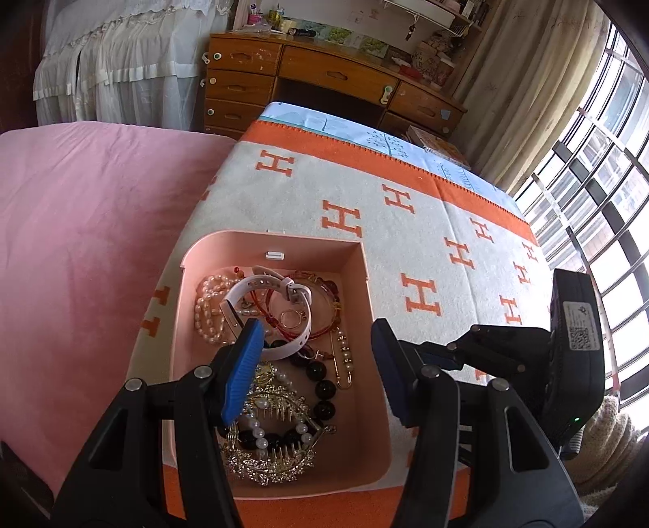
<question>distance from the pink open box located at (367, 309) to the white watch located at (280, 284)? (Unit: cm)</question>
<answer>Around 6.5 centimetres</answer>
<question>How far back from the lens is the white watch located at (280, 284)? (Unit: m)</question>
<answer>Around 0.178 metres</answer>
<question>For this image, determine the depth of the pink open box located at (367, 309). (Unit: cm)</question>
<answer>Around 16.8 centimetres</answer>
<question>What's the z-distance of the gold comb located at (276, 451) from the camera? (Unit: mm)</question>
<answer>Around 119 millimetres</answer>
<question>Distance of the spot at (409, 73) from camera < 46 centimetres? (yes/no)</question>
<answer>No</answer>
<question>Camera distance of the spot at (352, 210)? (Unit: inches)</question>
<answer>Around 11.4 inches</answer>
